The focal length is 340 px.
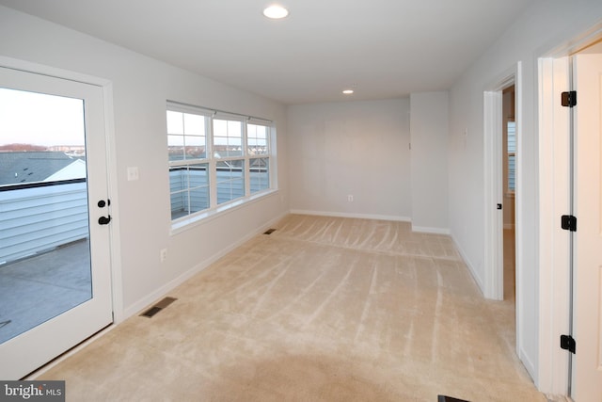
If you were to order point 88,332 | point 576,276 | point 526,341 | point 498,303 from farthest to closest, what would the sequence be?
point 498,303 → point 88,332 → point 526,341 → point 576,276

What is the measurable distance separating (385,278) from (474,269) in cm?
98

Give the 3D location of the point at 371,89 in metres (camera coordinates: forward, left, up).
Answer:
(5.20, -1.08, 1.71)

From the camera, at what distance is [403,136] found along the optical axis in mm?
6352

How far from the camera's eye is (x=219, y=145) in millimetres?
4742

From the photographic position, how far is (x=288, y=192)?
7.23 meters

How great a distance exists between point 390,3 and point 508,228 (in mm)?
5093

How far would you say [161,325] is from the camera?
2811mm

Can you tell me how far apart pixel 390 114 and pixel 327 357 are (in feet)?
16.6

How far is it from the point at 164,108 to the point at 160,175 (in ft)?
2.21

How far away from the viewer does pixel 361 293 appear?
338cm

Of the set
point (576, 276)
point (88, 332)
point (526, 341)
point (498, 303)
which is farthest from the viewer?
point (498, 303)

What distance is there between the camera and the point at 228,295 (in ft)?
11.0

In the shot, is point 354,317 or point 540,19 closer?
point 540,19

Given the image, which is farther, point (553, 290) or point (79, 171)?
point (79, 171)

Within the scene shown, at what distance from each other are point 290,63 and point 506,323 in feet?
10.1

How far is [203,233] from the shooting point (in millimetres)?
4125

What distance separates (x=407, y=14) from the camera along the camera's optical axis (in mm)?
2264

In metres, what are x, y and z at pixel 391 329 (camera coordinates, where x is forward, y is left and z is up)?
(2.69, -0.72, -1.02)

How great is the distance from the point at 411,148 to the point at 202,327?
4.43 metres

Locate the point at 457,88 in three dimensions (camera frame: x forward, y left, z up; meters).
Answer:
(4.54, -2.10, 1.51)

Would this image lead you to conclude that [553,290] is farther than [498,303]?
No

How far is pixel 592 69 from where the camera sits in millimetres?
1763
